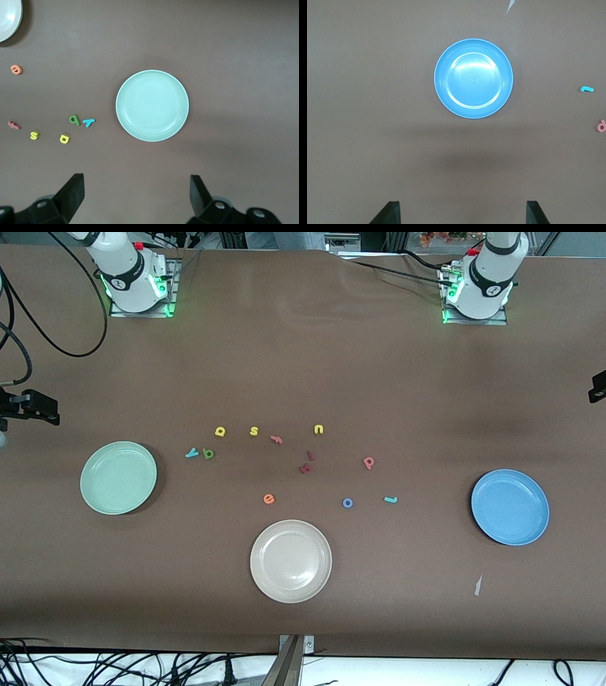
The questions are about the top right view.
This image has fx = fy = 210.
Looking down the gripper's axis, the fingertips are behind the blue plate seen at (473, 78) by 40.2cm.
